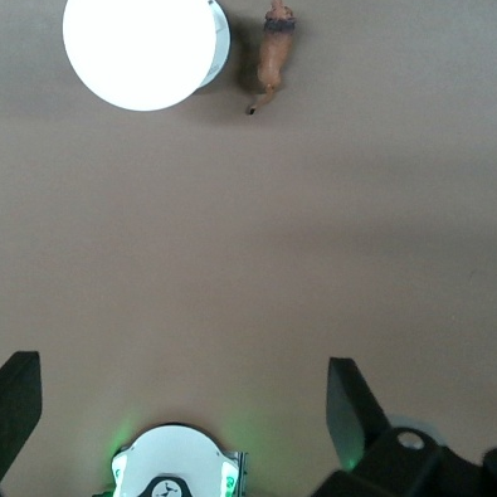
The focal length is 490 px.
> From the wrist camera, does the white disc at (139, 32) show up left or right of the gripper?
left
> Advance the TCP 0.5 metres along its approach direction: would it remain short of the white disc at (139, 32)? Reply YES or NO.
NO
